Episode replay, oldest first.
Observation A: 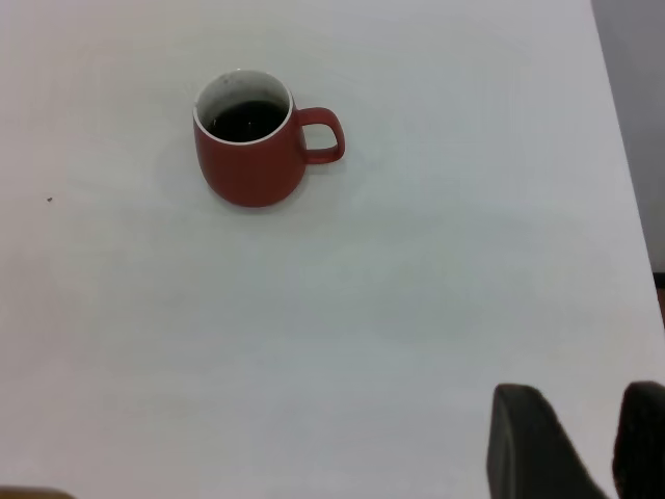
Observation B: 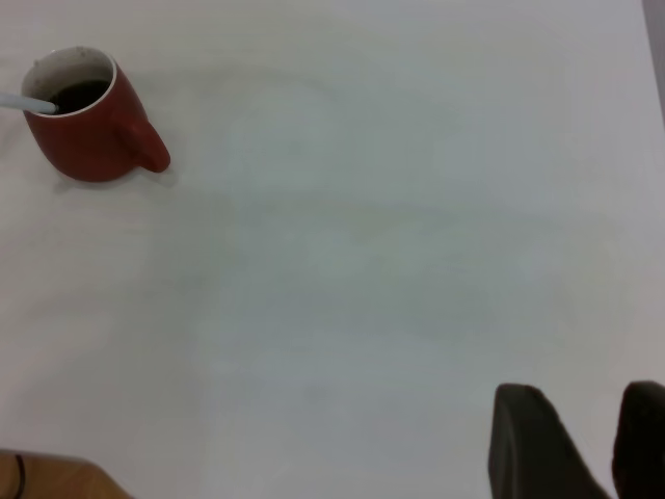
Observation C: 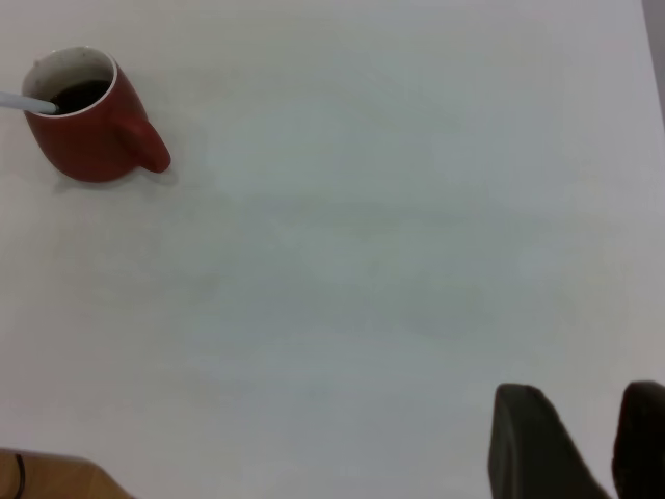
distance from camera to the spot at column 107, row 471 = 45.7 cm
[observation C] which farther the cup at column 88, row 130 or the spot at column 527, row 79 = The spot at column 527, row 79
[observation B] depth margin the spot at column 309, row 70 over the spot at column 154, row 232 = 9.0 cm
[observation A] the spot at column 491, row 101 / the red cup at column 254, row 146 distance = 26.7 cm
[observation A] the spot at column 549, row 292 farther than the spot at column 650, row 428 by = 40.9 cm
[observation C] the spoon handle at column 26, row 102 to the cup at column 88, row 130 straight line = 4.9 cm
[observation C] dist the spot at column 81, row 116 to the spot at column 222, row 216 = 13.8 cm
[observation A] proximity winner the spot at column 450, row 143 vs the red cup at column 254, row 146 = The red cup at column 254, row 146
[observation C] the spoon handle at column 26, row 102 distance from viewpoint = 49.3 cm
